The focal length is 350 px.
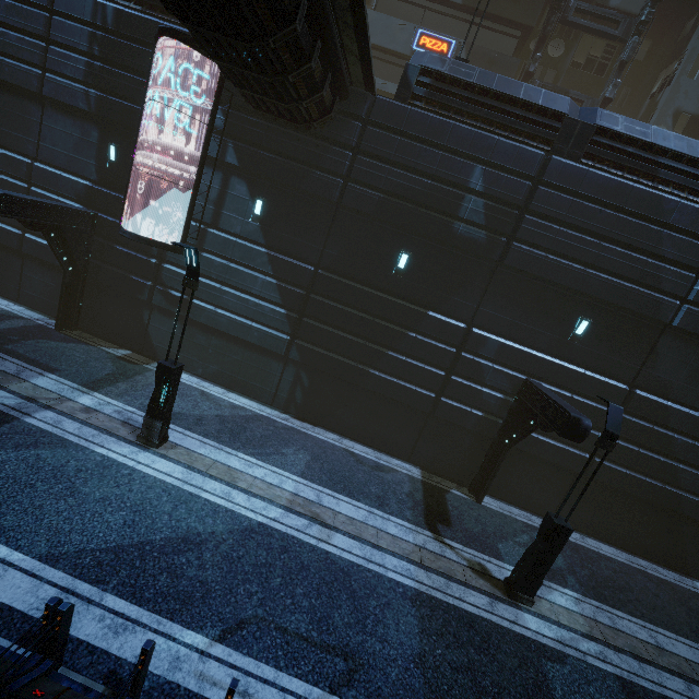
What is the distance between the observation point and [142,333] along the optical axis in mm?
14633

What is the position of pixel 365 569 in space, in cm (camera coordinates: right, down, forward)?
(38, 527, 838)

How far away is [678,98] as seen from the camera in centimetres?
2064

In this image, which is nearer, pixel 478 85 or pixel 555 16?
pixel 478 85

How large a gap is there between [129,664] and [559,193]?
15.4 m

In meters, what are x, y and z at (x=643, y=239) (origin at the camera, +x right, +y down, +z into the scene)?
(9.50, -3.54, 11.28)

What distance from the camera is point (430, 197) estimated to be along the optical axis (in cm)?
1190

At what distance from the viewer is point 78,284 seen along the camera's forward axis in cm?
1404

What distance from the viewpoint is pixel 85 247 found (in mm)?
13609

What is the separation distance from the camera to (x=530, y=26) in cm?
1850

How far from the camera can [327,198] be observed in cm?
1237

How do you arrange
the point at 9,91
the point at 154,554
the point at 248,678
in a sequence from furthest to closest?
the point at 9,91
the point at 154,554
the point at 248,678

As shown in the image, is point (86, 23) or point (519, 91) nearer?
point (519, 91)

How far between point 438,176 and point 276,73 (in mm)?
5787

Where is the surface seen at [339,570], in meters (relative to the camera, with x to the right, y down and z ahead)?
(-0.24, 5.12, 8.09)

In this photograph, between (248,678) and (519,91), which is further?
(519,91)

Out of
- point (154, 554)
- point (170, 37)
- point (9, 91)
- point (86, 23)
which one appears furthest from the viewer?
point (9, 91)

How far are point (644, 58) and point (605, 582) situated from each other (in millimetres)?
32744

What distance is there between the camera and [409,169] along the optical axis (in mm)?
11953

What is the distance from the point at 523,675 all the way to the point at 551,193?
1289 centimetres

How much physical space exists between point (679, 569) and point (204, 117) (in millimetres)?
24467

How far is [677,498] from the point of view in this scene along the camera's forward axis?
12.7 meters

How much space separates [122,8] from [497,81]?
13135 millimetres
